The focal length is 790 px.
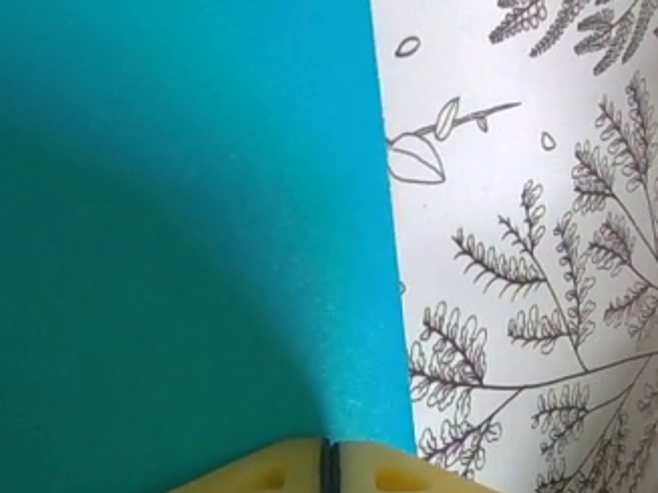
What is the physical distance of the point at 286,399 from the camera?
0.09 metres

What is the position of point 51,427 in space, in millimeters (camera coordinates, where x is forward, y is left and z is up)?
(70, 25, -16)

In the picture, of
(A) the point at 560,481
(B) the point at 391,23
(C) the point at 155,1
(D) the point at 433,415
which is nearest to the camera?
(C) the point at 155,1

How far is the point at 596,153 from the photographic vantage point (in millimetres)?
131

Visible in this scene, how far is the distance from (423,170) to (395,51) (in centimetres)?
1.6

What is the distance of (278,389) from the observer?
0.09 m

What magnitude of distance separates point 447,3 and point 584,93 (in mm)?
38

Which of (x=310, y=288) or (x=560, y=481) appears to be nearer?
(x=310, y=288)

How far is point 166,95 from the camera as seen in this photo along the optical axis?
0.07 metres

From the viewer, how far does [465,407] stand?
0.12 meters

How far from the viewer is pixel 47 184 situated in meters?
0.06

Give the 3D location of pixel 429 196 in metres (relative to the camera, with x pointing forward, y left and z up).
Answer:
(0.102, -0.013, 0.007)

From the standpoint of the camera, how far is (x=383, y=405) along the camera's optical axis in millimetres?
100

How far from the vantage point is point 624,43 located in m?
0.13

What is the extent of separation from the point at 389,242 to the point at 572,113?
47mm

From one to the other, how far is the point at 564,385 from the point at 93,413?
91 millimetres

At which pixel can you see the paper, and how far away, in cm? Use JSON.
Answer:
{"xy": [3, 232], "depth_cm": 6.3}

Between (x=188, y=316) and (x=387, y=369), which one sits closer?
(x=188, y=316)
